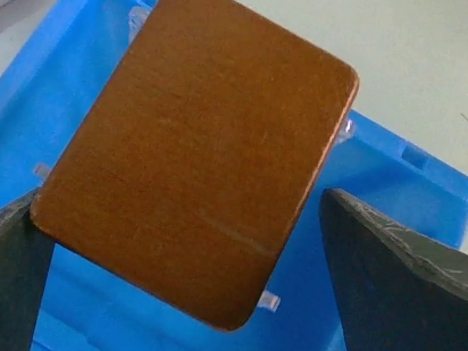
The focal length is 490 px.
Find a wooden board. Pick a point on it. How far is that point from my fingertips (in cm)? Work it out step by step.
Where the fingertips would meet: at (190, 201), depth ≈ 14.9 cm
Wooden board: at (173, 194), depth ≈ 11.8 cm
Ahead = object depth - fingertip depth = 11.8 - 14.9 = -3.1 cm
Right of the fingertips ≈ -0.4 cm
Down from the fingertips ≈ -0.6 cm
Total distance = √(ahead² + right² + down²) = √((-3.1)² + (-0.4)² + (-0.6)²) = 3.2 cm
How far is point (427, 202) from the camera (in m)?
0.239
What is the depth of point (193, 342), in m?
0.295
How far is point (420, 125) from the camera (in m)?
0.343
